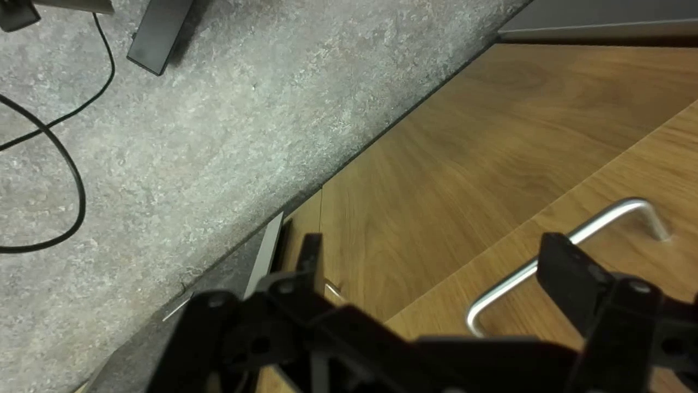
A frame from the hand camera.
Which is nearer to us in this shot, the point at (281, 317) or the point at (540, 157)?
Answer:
Pretty sure it's the point at (281, 317).
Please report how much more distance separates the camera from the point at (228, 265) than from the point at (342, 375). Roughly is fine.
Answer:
73 cm, approximately.
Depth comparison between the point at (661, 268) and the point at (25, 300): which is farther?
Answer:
It would be the point at (25, 300).
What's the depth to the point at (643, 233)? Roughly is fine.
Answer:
Close to 22 cm.
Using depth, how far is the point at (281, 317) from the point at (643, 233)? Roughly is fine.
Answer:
The distance is about 21 cm.
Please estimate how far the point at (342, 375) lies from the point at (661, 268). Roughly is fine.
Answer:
approx 19 cm
